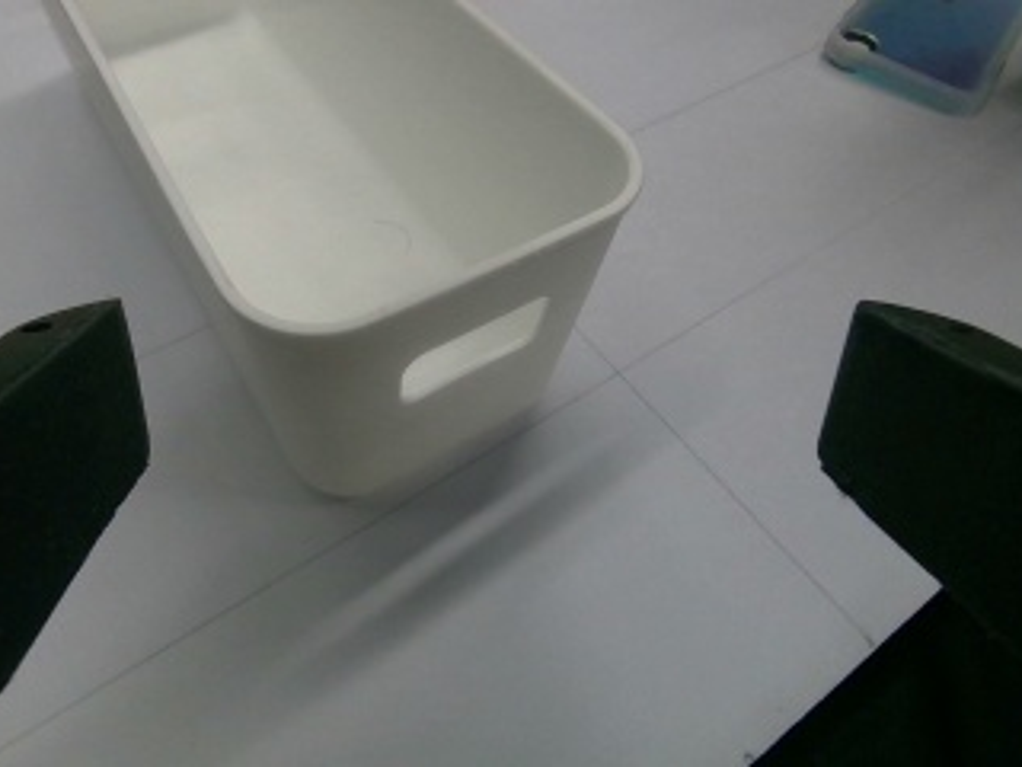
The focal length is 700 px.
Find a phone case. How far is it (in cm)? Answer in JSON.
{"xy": [918, 46], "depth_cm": 34.4}
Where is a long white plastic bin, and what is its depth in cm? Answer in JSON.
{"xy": [394, 190], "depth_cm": 27.5}
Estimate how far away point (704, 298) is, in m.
0.257
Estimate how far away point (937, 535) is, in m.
0.073
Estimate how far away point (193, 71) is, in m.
0.317
